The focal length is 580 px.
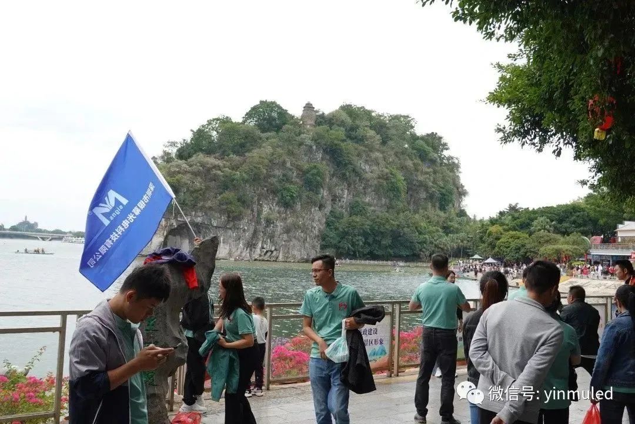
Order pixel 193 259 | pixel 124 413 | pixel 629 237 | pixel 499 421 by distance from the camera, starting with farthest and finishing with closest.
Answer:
pixel 629 237 → pixel 193 259 → pixel 499 421 → pixel 124 413

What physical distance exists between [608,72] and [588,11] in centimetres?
106

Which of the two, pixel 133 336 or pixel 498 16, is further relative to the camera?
pixel 498 16

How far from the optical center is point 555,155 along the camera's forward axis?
33.7 feet

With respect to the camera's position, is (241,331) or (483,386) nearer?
(483,386)

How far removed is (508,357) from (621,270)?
17.5 ft

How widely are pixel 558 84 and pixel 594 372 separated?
5.40 m

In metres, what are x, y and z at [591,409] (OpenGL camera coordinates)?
(1.77, -1.28, -3.75)

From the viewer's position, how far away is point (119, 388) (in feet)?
7.40

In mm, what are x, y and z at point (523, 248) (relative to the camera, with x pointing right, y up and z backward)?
(25491, -4545, -71500)

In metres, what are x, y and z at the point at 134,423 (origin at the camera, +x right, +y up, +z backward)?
(-0.74, -0.86, -2.34)

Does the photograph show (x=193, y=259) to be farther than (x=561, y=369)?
Yes

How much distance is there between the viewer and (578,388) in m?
6.83

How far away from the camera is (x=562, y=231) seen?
77.9 m

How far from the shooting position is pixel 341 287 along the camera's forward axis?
420cm

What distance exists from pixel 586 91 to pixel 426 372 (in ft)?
10.9

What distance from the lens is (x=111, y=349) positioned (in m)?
2.22

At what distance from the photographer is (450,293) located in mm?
5285

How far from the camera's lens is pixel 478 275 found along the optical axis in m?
72.3

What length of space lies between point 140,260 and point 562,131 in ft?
240

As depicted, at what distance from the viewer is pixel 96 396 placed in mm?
2143

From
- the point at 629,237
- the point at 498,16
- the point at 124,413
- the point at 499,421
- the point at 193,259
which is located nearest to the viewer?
the point at 124,413

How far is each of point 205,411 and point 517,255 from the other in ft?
239
